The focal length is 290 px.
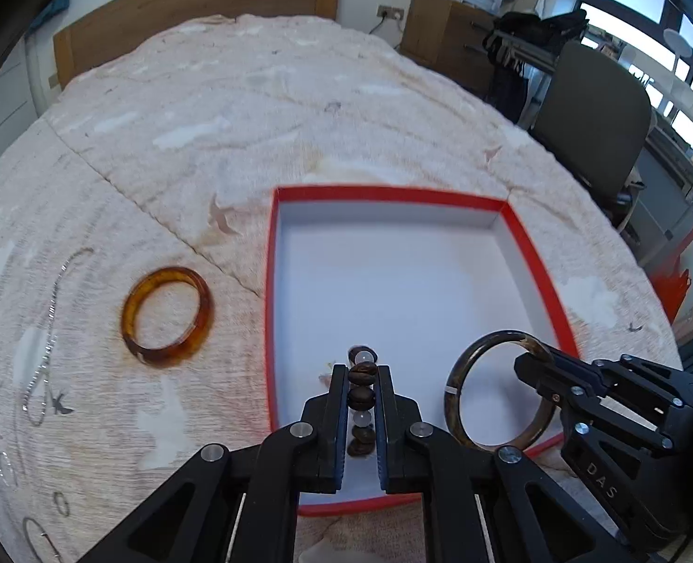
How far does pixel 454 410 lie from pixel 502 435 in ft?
0.166

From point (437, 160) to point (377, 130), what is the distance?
9.6 centimetres

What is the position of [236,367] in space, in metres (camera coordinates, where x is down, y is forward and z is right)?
(0.052, 0.162, -0.068)

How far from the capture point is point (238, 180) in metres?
0.263

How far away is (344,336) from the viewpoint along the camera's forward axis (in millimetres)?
186

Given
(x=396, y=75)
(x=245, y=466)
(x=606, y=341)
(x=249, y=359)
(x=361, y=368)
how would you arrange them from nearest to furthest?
(x=245, y=466) → (x=361, y=368) → (x=249, y=359) → (x=606, y=341) → (x=396, y=75)

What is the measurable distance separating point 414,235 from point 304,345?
0.132m

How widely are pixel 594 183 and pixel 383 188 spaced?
35.56 inches

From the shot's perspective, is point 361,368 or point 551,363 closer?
point 361,368

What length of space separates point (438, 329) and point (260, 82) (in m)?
0.562

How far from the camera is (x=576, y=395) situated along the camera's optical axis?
0.324 feet

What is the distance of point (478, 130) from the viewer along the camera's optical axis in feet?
1.260

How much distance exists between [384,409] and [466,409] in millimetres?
115

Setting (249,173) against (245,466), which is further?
(249,173)

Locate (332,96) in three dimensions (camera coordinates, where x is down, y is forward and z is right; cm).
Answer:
(-32.5, 42.8, -2.8)

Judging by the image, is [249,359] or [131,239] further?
[131,239]

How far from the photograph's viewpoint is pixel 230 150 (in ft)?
0.978

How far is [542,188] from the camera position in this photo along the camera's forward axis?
320 millimetres

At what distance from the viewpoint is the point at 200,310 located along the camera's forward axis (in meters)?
0.172

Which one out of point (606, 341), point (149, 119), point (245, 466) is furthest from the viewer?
point (149, 119)

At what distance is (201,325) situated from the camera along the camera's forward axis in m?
0.169

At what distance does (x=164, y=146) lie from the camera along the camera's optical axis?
304 millimetres

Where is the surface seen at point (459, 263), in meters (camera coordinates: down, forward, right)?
(-0.016, 0.230, 0.095)
